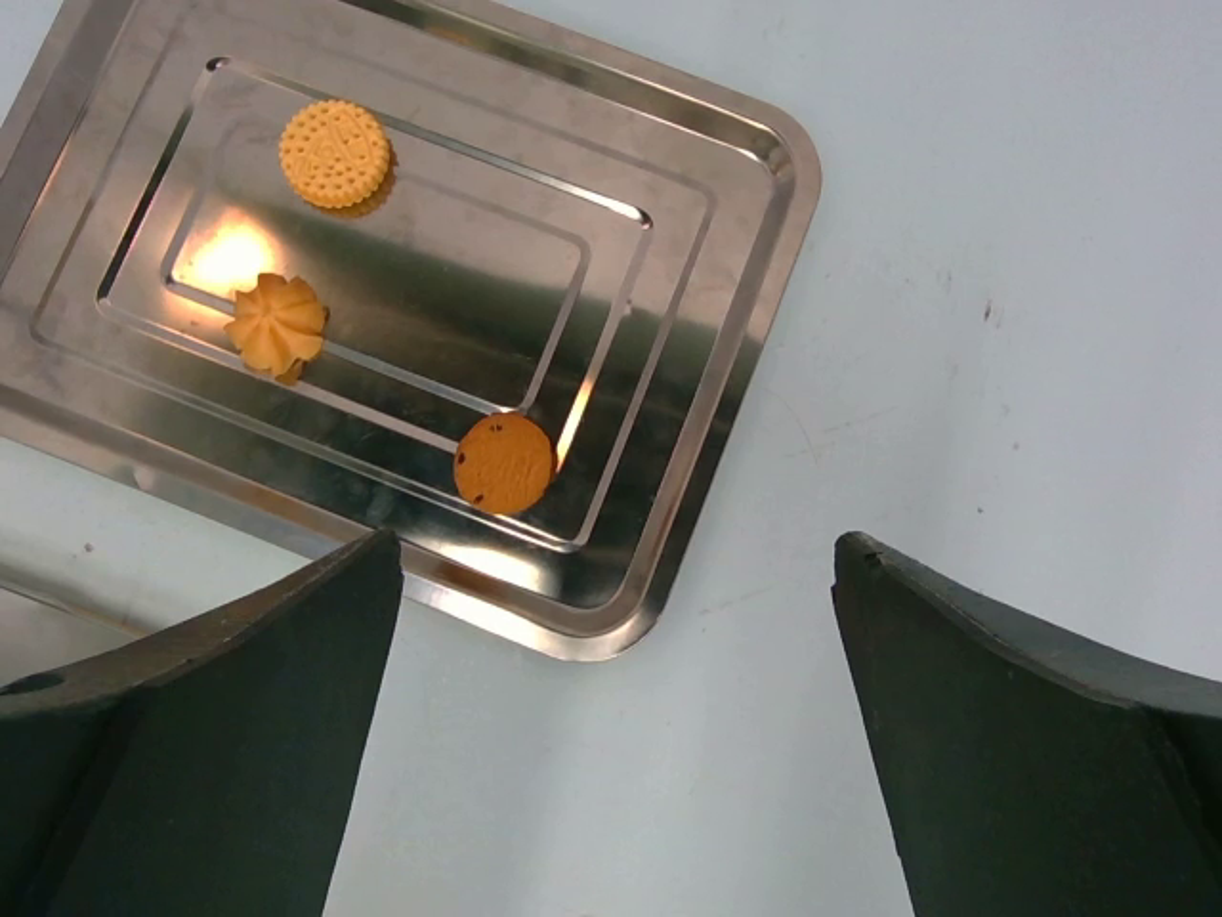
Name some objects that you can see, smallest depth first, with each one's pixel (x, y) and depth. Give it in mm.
1. round brown cookie: [505, 463]; 316 mm
2. flower-shaped cookie: [277, 325]; 318 mm
3. round yellow cracker: [335, 153]; 324 mm
4. silver metal tray: [598, 243]; 334 mm

